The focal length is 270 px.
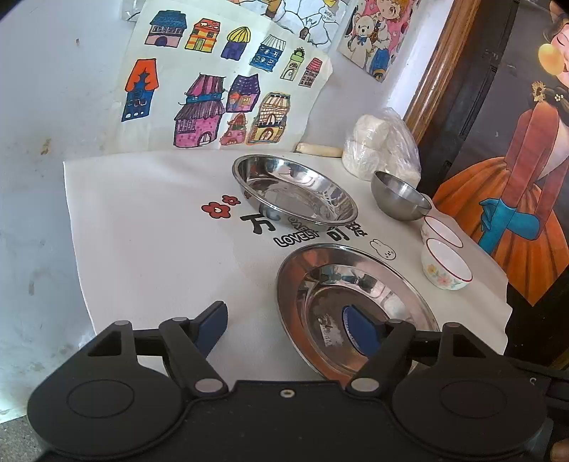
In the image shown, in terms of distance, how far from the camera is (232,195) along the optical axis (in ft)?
0.98

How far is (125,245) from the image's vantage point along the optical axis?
0.600 ft

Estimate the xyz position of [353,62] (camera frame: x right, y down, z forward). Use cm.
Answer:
(13.9, -38.4, 45.1)

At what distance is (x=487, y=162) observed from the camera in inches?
26.56

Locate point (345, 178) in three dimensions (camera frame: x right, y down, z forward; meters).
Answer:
(0.116, -0.132, 0.508)

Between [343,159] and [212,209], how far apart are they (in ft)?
1.27

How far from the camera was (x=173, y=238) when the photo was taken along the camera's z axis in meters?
0.21

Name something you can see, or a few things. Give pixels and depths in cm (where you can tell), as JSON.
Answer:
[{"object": "worktop", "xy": [149, 227], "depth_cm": 20.8}, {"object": "steel bowl", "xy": [400, 195]}, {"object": "plastic bag", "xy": [382, 145], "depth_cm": 51.5}]

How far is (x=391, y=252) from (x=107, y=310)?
32.4cm

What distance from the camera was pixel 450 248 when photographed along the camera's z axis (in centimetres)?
34.5

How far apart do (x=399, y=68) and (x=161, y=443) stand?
84.1 centimetres

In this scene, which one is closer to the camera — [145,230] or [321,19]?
[145,230]

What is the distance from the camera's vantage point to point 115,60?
0.19 metres

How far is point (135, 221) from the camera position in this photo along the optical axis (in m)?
0.21

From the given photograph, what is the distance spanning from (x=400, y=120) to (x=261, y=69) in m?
0.34

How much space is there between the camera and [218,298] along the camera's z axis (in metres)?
0.18

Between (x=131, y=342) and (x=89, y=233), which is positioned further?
(x=89, y=233)

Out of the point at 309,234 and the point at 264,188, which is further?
the point at 264,188
